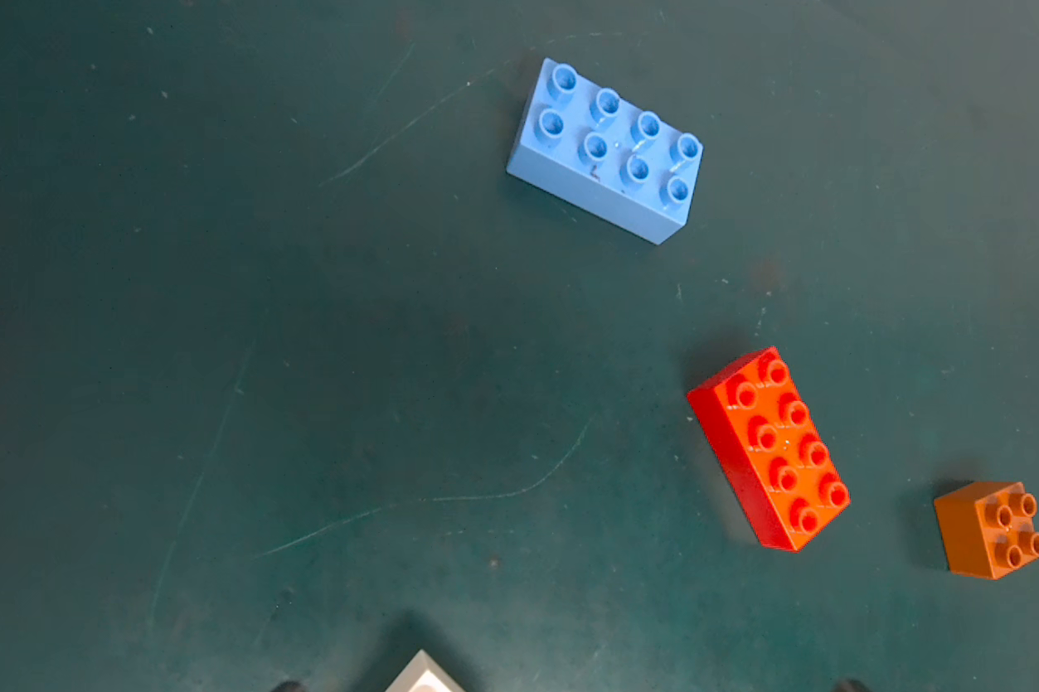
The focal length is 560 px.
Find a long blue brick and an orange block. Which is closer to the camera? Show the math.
Long blue brick: at (600, 152), depth ≈ 18.3 cm
Orange block: at (992, 539), depth ≈ 22.8 cm
Comparison: 18.3 < 22.8
Answer: long blue brick
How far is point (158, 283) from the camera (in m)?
0.153
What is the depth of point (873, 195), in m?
0.251
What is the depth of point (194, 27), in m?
0.162
